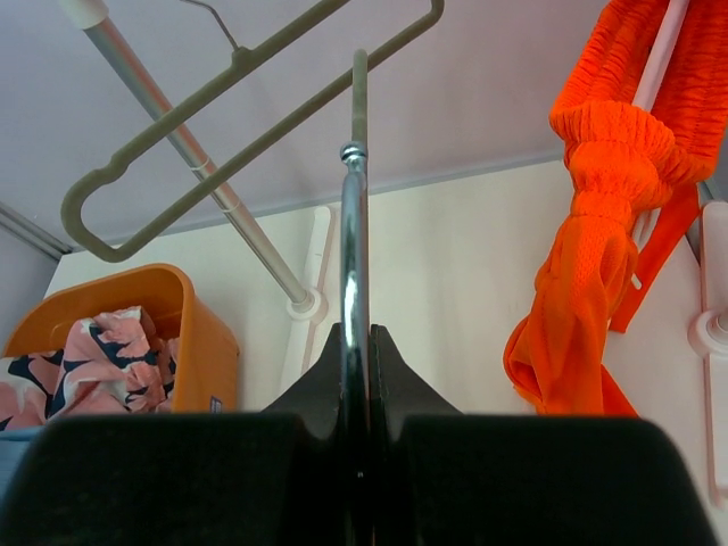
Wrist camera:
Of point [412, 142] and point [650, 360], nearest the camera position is point [650, 360].
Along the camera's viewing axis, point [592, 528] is 3 cm out.
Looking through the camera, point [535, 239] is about 64 cm away.
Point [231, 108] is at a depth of 64 cm.
